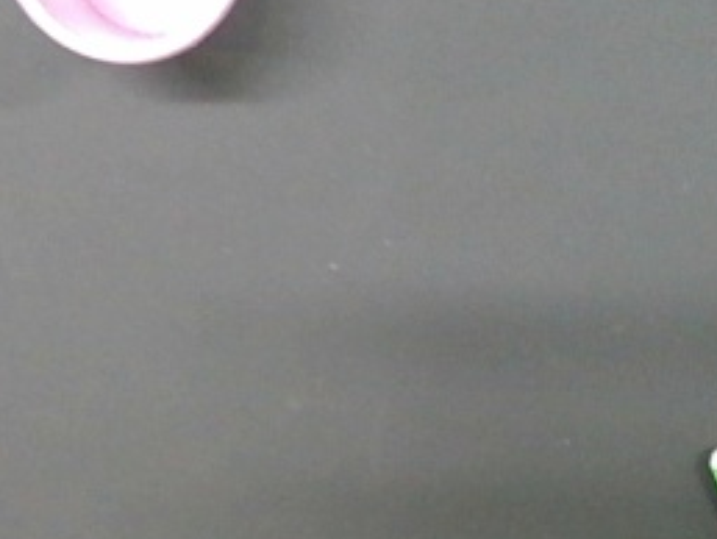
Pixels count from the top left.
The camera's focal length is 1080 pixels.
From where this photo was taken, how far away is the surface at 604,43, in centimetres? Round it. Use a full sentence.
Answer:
Seen from the camera, the surface at 604,43 lies at a depth of 51 centimetres.
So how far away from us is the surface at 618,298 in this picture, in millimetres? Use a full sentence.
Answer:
The surface at 618,298 lies at roughly 533 millimetres from the camera.
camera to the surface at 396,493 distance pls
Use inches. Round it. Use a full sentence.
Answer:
The estimated depth of the surface at 396,493 from the camera is 22 inches.
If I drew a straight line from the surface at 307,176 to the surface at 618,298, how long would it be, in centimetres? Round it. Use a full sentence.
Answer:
distance from the surface at 307,176 to the surface at 618,298 is roughly 16 centimetres
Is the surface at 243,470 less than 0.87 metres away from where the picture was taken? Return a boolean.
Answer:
true
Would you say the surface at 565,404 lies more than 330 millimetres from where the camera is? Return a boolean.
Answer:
true
